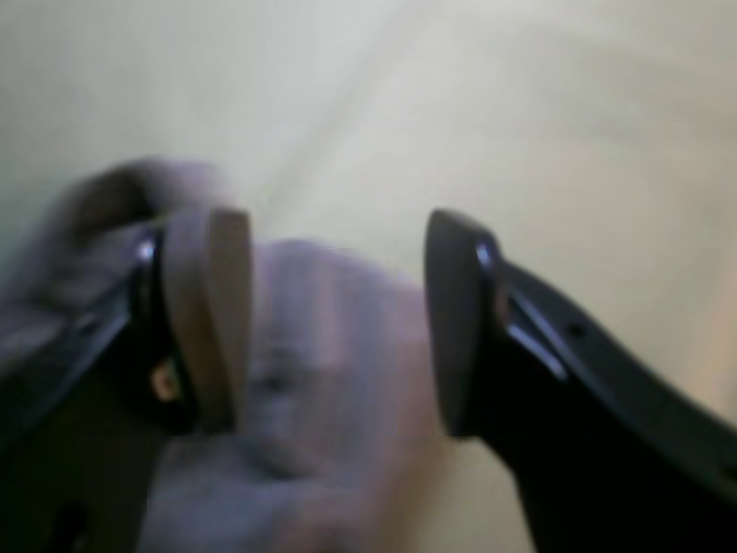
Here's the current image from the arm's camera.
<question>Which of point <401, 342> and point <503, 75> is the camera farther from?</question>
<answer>Point <503, 75>.</answer>
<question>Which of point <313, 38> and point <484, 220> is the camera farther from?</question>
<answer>Point <313, 38>.</answer>
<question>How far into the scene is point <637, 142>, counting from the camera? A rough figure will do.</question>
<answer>~12 inches.</answer>
